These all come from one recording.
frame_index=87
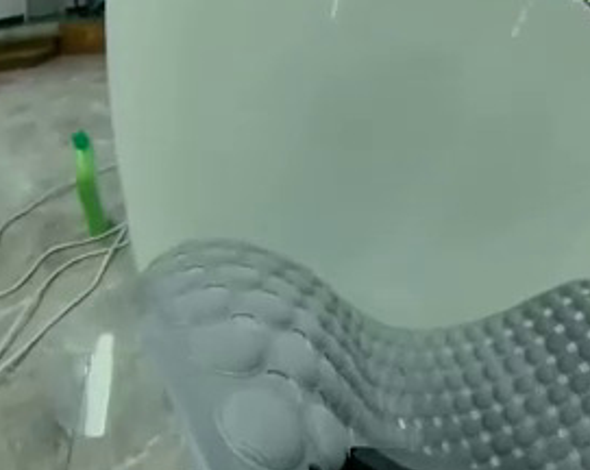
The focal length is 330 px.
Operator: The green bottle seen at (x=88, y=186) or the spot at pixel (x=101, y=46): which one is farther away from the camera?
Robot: The spot at pixel (x=101, y=46).
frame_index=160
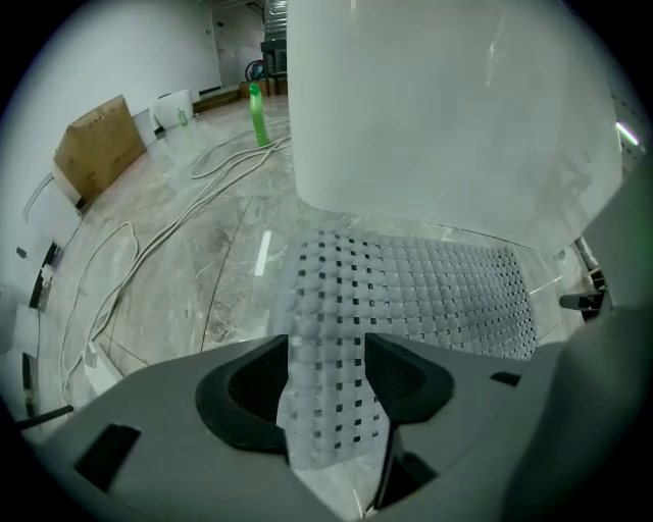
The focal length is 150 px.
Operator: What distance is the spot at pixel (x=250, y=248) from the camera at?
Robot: About 26.4 centimeters.
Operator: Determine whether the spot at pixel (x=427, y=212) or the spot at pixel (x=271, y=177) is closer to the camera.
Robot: The spot at pixel (x=427, y=212).
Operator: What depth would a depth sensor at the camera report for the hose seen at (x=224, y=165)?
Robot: About 41.0 centimeters.
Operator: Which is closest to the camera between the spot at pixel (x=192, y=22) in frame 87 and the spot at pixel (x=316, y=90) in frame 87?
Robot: The spot at pixel (x=192, y=22) in frame 87.
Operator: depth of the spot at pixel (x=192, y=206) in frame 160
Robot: About 31.2 centimeters.
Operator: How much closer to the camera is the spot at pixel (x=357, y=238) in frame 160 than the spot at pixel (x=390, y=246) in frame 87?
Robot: 5.9 centimeters.
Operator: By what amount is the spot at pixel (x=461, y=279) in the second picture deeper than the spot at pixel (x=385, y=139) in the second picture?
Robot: About 7.1 centimeters.
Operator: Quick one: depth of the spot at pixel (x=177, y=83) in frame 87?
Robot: About 23.7 centimeters.
